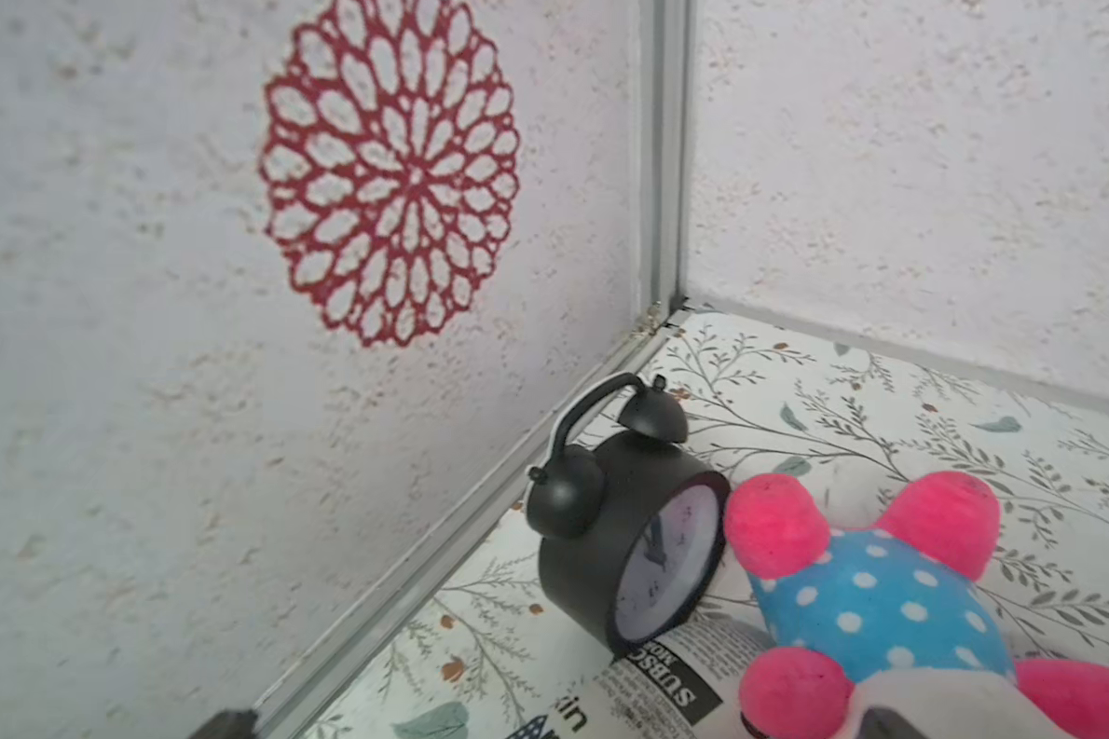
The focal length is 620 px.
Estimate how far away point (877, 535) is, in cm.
25.0
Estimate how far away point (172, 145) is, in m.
0.23
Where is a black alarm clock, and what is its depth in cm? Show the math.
Position in the image: (622, 502)
Opposite edges: (539, 567), (703, 463)
Size in pixels = √((703 - 539)² + (567 - 463)²) = 194 px
Physical size ≈ 8.1 cm
Depth = focal length × physical size / size in pixels = 620 × 8.1 / 194 = 25.9 cm
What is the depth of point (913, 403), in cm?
38.6
